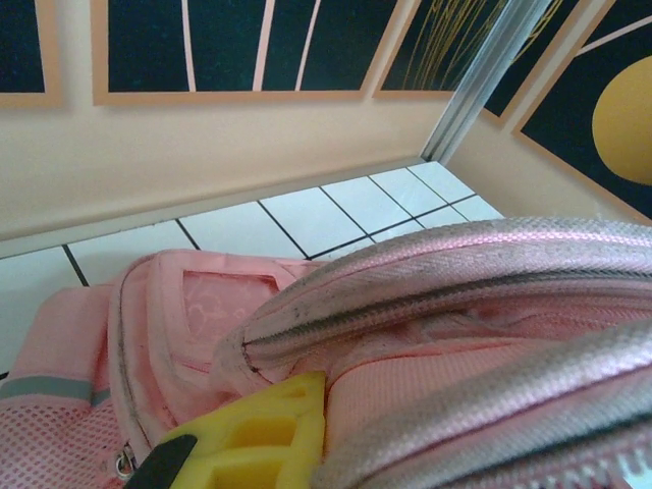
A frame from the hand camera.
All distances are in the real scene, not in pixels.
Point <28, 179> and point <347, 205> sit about 339mm from each other.
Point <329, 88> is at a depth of 477mm.
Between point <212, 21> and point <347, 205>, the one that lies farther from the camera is point <347, 205>.
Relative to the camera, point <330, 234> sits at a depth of 470mm.
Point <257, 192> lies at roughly 487mm from the camera.
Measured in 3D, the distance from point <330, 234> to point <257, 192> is 104mm.
